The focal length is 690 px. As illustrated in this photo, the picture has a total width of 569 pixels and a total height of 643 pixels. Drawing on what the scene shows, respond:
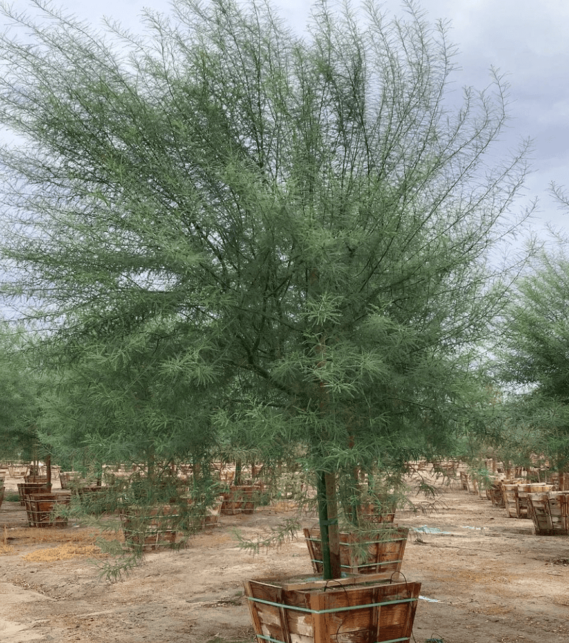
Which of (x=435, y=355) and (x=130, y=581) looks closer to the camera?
(x=435, y=355)

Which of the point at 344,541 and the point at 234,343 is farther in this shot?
the point at 344,541

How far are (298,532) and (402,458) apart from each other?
1373cm

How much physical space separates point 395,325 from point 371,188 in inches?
48.5

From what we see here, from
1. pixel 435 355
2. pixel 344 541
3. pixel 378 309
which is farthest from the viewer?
pixel 344 541

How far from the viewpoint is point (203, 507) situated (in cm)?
654

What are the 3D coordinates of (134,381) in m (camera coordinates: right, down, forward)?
(-1.28, 0.51, 5.82)

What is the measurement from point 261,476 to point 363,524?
108cm

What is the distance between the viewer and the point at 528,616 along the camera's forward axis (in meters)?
9.77

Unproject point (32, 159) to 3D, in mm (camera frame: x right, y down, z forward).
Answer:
(-2381, -1530, 6473)

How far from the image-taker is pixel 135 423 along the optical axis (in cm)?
577

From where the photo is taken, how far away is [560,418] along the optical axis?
8.30 m

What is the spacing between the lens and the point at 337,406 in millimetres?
5723

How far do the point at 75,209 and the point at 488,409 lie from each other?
4.18 meters

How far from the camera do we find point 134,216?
559 cm

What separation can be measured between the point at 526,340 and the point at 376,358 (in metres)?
7.97

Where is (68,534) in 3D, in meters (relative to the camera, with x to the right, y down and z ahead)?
(-6.13, 6.04, 19.44)

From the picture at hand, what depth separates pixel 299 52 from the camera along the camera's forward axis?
6.28 m

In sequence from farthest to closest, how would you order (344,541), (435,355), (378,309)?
(344,541) → (435,355) → (378,309)

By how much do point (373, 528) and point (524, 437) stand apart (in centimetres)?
173

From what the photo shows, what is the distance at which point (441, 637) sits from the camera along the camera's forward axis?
845 cm

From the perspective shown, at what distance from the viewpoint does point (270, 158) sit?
6.50 m
